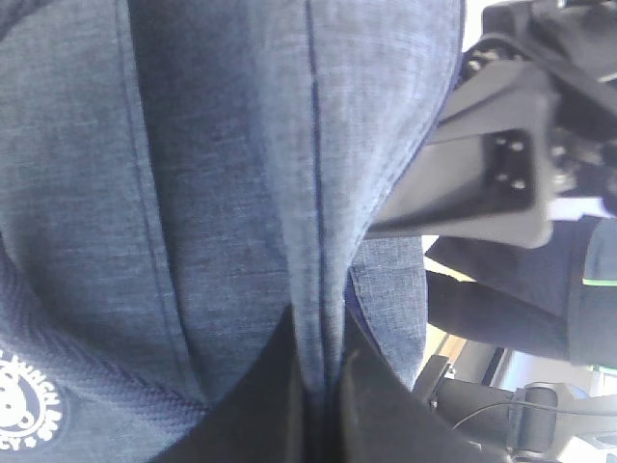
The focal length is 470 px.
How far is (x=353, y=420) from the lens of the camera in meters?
0.070

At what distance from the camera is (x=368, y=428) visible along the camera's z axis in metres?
0.068

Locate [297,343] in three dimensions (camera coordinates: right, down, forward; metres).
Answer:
(-0.002, 0.026, 0.095)

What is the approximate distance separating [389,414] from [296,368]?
0.020 meters

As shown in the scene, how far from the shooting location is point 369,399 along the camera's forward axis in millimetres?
76

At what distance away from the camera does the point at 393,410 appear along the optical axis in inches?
2.91

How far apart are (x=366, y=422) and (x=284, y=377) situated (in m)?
0.018

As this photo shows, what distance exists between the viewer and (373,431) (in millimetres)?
68

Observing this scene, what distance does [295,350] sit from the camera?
0.305 feet

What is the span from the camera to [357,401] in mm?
76

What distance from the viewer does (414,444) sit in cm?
6.4

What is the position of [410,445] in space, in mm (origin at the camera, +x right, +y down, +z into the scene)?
(14, 31, 64)

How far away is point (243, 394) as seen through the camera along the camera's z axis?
0.257 feet

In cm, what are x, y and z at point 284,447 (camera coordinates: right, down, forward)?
(-0.3, 3.1, 6.3)
